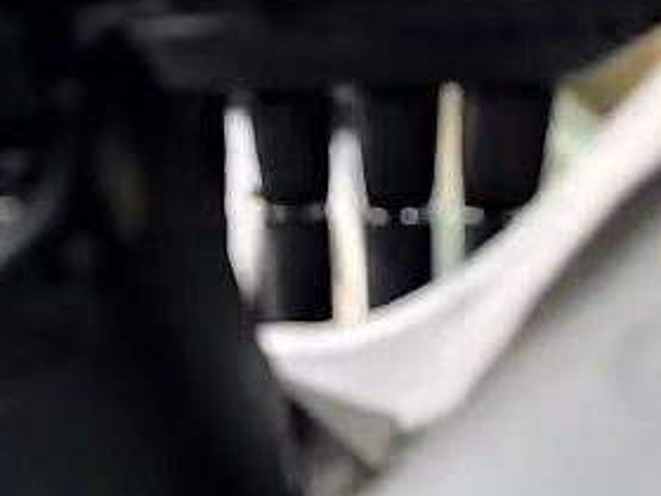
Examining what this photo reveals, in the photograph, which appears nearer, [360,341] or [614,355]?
[614,355]

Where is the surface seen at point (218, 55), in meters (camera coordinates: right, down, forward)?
(-0.012, -0.020, 0.073)

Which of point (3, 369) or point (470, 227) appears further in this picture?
point (470, 227)

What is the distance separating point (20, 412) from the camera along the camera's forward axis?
0.065m

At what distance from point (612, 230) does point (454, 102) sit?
2.15 inches

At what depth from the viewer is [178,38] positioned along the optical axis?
0.225ft

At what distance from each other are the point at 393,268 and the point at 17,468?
88 millimetres

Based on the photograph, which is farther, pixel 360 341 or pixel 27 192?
pixel 360 341

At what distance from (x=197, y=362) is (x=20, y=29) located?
0.034 metres

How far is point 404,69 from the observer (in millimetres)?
77

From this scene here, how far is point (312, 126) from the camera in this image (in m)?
0.143

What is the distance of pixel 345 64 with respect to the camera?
7.5 cm

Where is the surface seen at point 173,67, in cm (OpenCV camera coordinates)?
(-1.7, -1.9, 7.5)

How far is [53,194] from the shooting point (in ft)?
0.192

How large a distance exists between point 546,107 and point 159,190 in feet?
0.271

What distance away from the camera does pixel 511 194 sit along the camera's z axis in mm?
131

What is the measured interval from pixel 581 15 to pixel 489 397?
0.118 ft

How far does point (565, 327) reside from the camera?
63 millimetres

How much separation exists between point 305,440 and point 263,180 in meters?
0.056

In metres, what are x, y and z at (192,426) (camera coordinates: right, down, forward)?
(-0.014, 0.018, 0.073)

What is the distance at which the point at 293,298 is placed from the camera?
152 mm
